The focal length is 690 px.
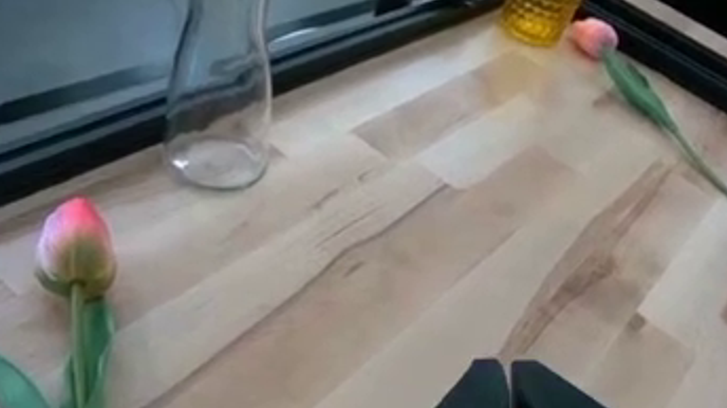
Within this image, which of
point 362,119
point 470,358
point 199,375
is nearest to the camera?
point 199,375

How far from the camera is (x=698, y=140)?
57.0 centimetres

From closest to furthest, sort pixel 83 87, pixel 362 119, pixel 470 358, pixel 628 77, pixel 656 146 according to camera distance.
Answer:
pixel 470 358 < pixel 362 119 < pixel 656 146 < pixel 628 77 < pixel 83 87

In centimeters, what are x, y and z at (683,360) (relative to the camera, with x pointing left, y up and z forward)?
(-18.5, -9.0, 37.1)

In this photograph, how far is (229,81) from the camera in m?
0.36

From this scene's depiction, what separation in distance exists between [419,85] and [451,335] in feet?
0.79

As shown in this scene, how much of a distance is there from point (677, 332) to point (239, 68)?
28.9cm

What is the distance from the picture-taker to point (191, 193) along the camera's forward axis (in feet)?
1.29

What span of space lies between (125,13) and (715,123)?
190.2 cm

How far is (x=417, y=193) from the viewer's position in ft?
1.43

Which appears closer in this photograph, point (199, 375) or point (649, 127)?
point (199, 375)

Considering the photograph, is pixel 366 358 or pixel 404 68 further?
pixel 404 68

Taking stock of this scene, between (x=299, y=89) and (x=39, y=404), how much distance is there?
282 mm

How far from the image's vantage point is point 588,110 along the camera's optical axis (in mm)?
564

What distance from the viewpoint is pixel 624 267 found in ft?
1.39

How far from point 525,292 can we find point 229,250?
0.17 metres

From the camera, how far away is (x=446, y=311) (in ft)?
1.20

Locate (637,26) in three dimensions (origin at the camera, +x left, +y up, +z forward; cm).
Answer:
(-27.8, 18.1, 68.5)

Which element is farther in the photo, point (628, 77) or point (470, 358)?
point (628, 77)

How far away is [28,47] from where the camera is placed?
1921 millimetres

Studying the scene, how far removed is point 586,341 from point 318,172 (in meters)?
0.19

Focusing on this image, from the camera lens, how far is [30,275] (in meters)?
0.33

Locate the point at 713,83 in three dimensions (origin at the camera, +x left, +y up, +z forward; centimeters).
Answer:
(-33.0, 11.5, 62.2)
